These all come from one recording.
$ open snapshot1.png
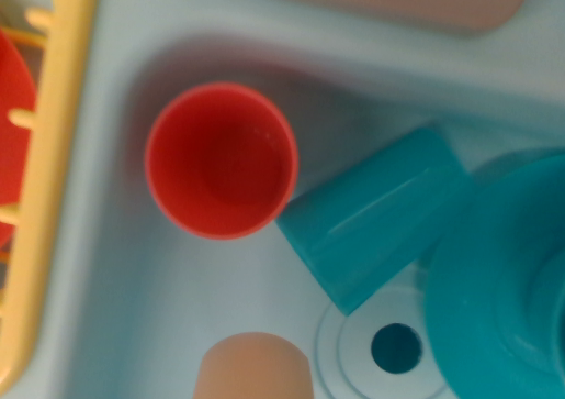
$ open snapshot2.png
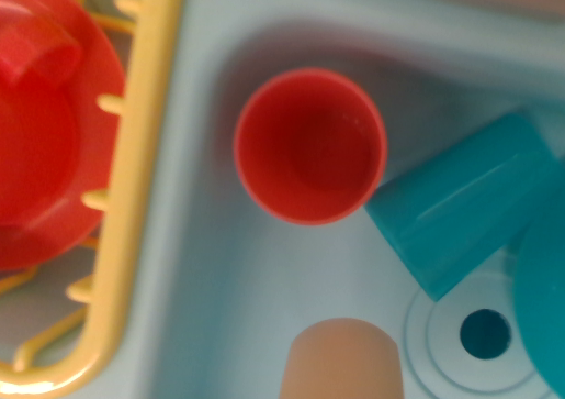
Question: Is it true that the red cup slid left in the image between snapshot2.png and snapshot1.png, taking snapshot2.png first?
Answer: Yes.

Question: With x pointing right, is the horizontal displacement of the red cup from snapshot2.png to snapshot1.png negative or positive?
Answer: Negative.

